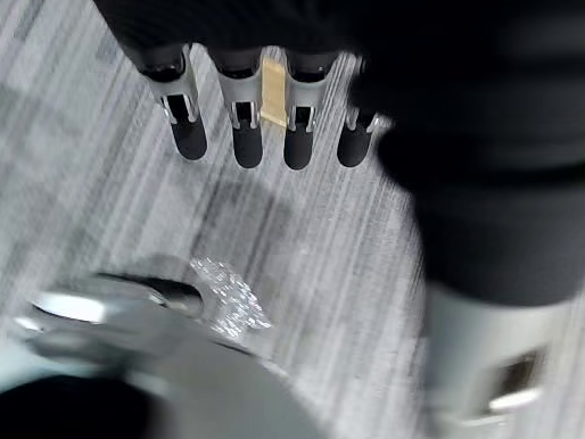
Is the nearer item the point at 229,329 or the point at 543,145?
the point at 543,145

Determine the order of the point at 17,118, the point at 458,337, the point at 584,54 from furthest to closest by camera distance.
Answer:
the point at 17,118
the point at 458,337
the point at 584,54

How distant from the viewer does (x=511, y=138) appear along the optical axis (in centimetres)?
8.0

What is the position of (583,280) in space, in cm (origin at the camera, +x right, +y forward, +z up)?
(9.2, 10.7, -1.9)

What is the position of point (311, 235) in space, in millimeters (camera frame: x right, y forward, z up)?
(34, 620, -31)

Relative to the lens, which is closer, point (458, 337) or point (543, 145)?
point (543, 145)

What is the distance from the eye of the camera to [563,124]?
75 millimetres

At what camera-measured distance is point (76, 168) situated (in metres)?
0.556

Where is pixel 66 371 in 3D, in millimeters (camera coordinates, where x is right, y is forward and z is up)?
(-118, 172, -80)

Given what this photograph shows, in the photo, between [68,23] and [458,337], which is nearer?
[458,337]

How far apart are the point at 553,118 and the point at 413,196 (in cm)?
3.6

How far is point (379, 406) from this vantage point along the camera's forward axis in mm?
620

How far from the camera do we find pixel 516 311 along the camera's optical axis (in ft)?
0.372

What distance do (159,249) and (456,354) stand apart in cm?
52.1

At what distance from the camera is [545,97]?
7.3cm

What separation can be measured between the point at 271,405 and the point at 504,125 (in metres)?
0.171

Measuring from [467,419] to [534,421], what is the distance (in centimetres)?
77.9

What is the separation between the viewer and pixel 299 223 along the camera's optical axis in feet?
2.027

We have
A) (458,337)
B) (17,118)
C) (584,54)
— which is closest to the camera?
(584,54)

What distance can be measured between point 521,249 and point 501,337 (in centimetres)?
4.3

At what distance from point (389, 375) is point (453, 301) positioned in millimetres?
600

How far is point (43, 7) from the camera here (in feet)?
1.899

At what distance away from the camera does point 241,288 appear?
59.3 centimetres
